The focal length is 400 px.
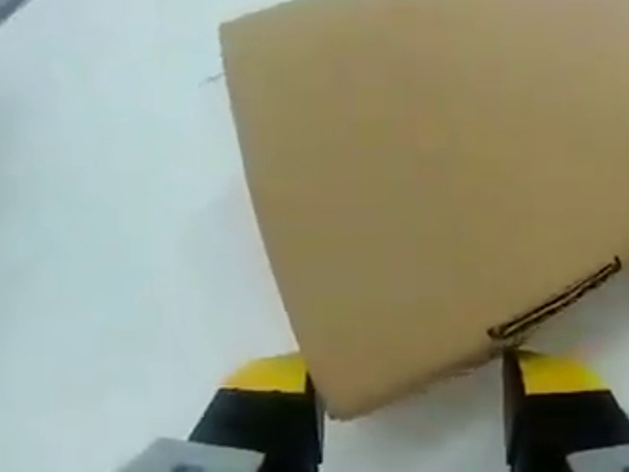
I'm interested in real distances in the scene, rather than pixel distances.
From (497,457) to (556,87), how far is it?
0.499 ft

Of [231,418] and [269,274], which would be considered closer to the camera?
[231,418]

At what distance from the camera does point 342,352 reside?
9.1cm

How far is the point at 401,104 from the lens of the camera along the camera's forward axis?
11.4cm

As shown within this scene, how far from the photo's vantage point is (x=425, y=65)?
0.12m

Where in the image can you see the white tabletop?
[65, 235]

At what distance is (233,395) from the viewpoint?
93mm

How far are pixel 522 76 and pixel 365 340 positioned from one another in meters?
0.10

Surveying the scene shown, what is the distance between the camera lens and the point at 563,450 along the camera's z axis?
5.8cm

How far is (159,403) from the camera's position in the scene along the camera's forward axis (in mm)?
183

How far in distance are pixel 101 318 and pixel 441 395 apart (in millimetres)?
189

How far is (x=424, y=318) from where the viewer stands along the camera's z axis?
0.298 feet

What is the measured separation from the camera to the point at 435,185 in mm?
102

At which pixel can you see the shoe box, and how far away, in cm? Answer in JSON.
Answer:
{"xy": [490, 148], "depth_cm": 10.4}

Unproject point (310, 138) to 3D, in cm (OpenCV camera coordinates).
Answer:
(-0.2, -2.8, 11.4)

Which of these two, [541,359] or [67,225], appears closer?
[541,359]

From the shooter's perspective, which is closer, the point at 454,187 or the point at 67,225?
the point at 454,187

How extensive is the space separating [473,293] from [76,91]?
390 mm

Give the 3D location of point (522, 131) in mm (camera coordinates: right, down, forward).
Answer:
(61, -31, 104)
